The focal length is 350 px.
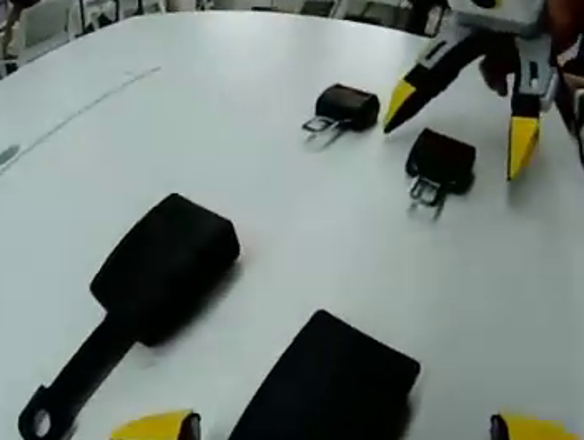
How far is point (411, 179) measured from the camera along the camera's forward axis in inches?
9.99

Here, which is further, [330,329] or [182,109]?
[182,109]

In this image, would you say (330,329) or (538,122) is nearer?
(330,329)

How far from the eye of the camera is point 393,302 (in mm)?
175

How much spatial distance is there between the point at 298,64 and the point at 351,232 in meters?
0.323

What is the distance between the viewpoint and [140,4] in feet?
7.280

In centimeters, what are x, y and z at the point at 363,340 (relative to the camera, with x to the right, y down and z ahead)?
(2.7, 4.6, 12.8)

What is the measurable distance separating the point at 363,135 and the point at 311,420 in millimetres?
249

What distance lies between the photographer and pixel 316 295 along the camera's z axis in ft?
0.587

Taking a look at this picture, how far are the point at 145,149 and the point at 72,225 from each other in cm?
9.8

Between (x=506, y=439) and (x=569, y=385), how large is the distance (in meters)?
0.103

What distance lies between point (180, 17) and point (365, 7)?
1.972 m

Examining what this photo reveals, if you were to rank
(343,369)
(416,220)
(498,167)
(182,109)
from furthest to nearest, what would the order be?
1. (182,109)
2. (498,167)
3. (416,220)
4. (343,369)

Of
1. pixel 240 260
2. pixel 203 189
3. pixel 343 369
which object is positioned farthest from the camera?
pixel 203 189

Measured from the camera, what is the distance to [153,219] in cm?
17.7

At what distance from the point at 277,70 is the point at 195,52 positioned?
0.590 ft

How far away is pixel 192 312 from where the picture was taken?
17.1 cm

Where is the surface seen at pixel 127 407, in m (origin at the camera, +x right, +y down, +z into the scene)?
(-0.079, 0.082, 0.133)

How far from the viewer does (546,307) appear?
6.59 inches

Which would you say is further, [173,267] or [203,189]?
[203,189]

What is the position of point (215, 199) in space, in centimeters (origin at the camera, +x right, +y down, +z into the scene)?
(-5.2, -1.4, 23.6)

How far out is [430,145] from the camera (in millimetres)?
247

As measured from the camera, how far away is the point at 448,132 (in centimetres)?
31.7
